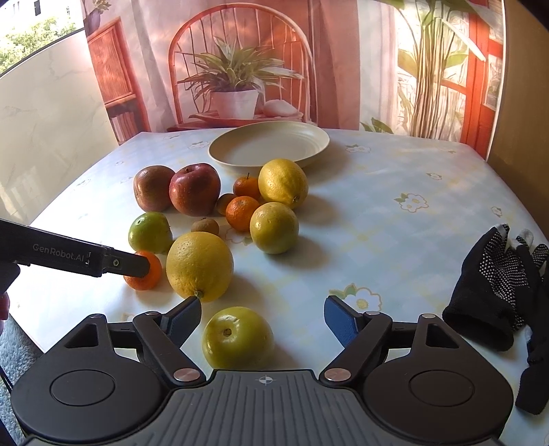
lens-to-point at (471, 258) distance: 17.8 cm
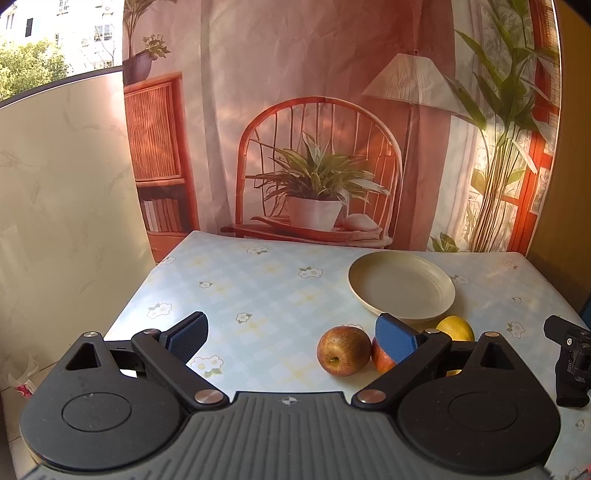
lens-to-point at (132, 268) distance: 98.9 cm
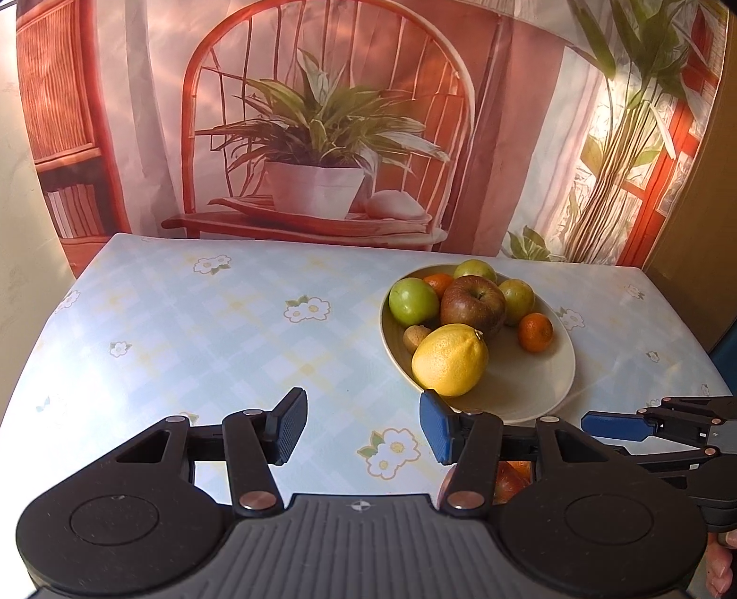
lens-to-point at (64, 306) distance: 30.3 cm
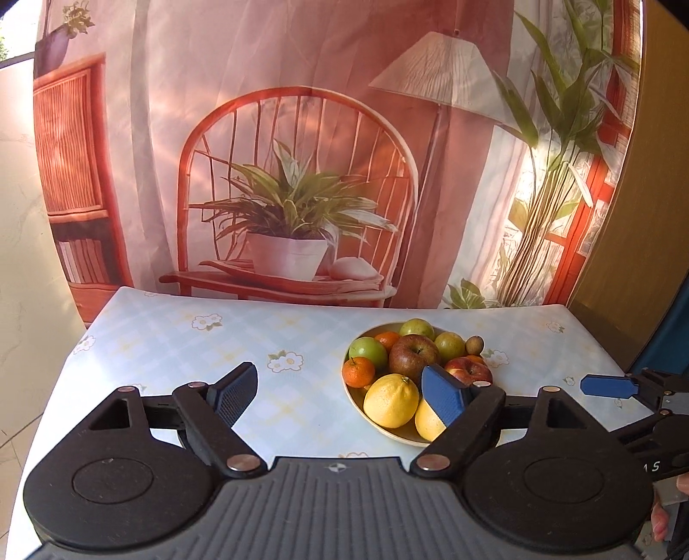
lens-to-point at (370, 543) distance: 3.9 cm
